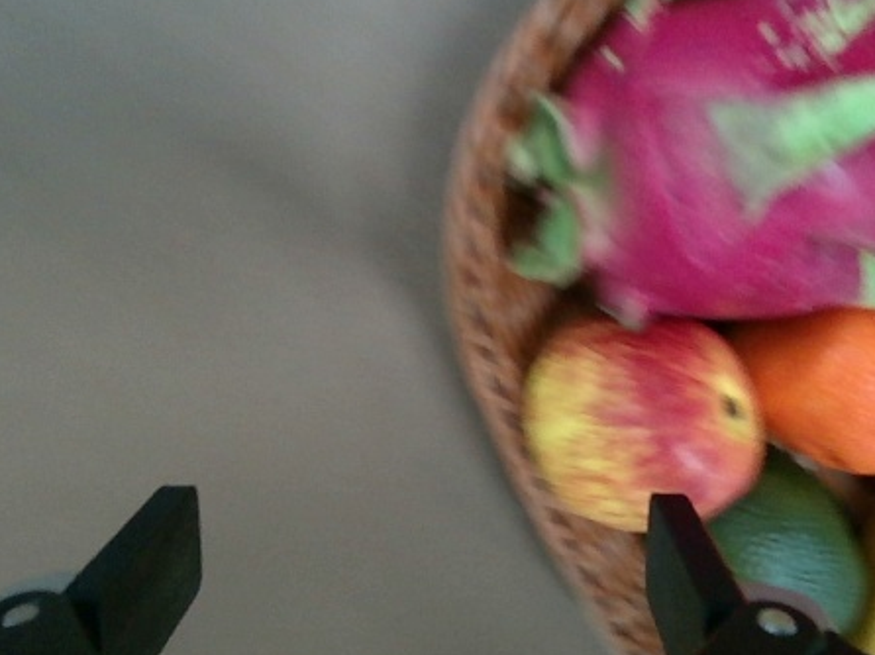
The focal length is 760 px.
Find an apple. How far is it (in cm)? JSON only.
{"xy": [634, 412], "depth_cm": 22.2}
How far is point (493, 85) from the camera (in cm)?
23.4
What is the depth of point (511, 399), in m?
0.25
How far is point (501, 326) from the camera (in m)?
0.25
